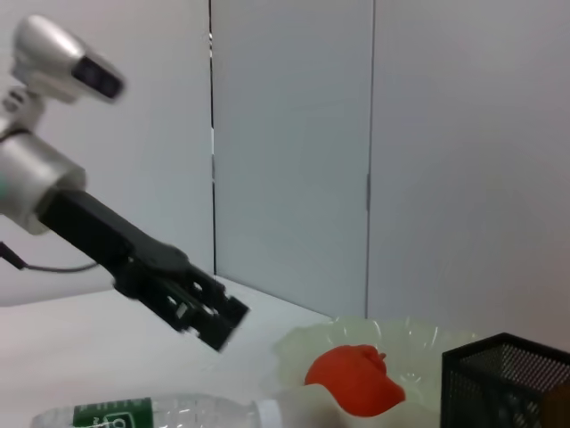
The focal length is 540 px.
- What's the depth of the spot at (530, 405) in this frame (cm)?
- roughly 31.4 centimeters
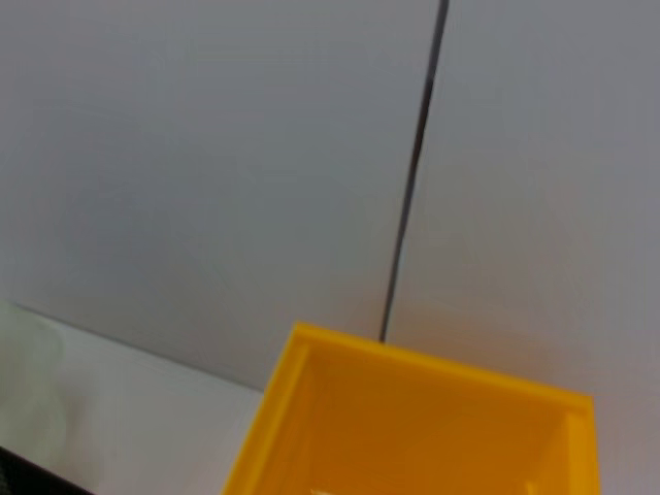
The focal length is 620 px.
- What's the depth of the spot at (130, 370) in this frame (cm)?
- roughly 42.8 centimeters
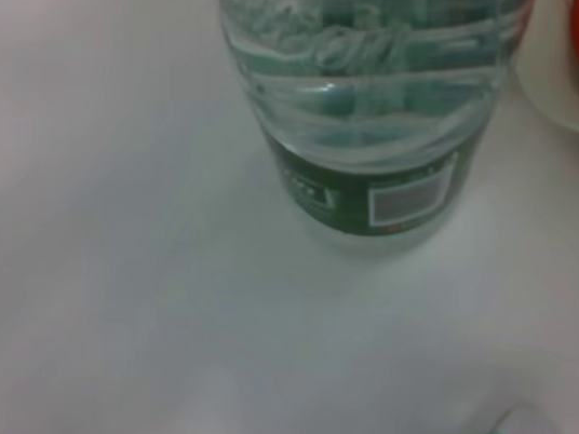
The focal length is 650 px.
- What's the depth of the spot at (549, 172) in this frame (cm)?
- roughly 21.8 centimeters
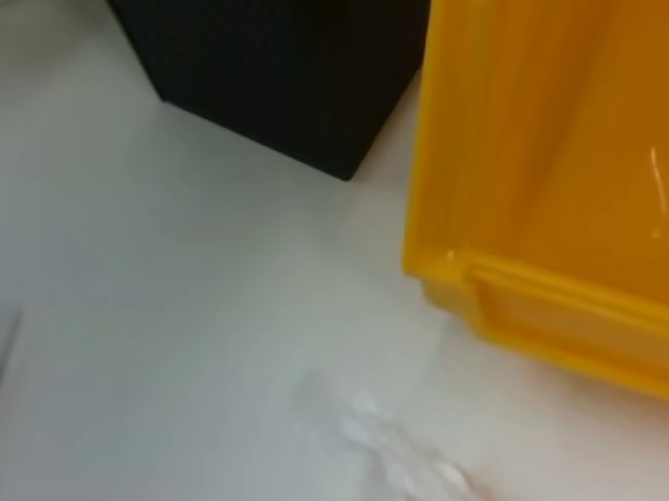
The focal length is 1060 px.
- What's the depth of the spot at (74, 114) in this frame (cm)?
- roughly 34.3 centimeters
